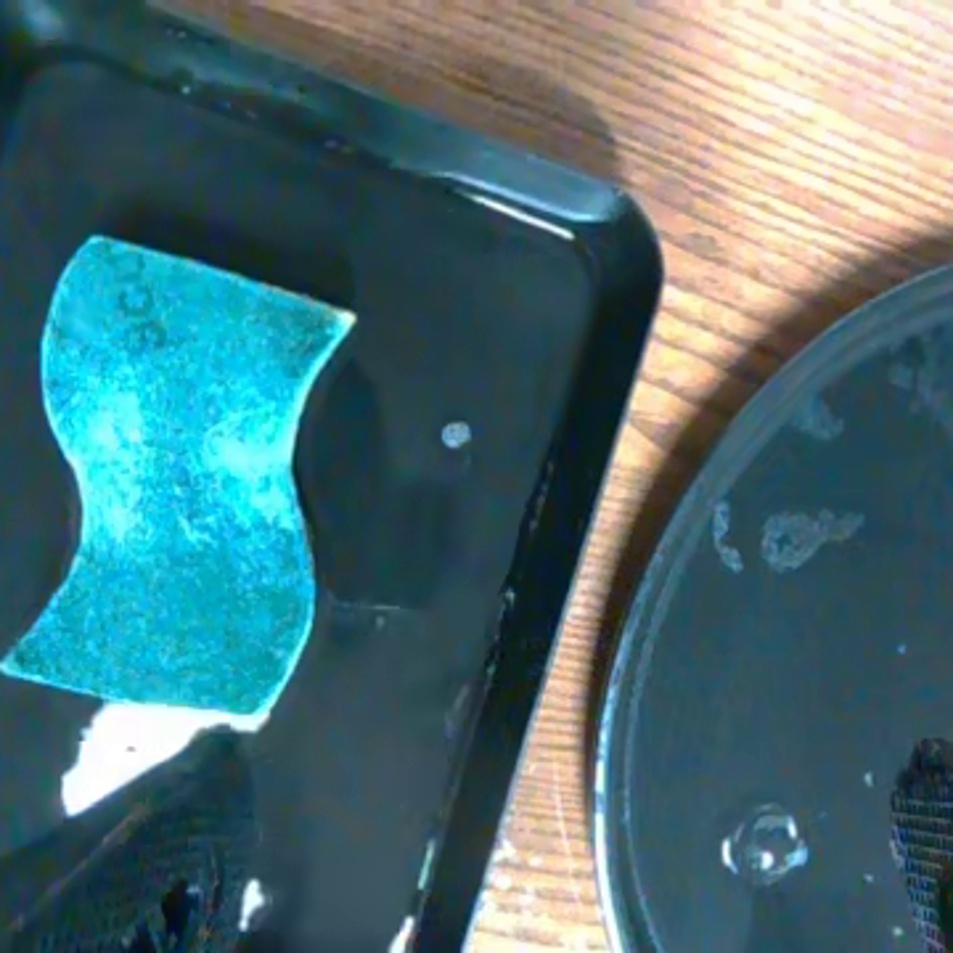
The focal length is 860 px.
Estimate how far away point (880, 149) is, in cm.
30.2
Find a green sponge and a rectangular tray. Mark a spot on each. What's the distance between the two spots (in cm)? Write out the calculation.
Green sponge: pixel (183, 353), depth: about 21.5 cm
Rectangular tray: pixel (83, 120), depth: about 23.1 cm
Difference in the image plane: about 7.4 cm
Depth difference = 23.1 - 21.5 = 1.6 cm
Distance = sqrt(difference in the image plane^2 + depth difference^2) = sqrt(7.4^2 + 1.6^2) = 7.6 cm
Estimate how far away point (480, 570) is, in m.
0.270
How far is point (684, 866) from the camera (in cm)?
29.7
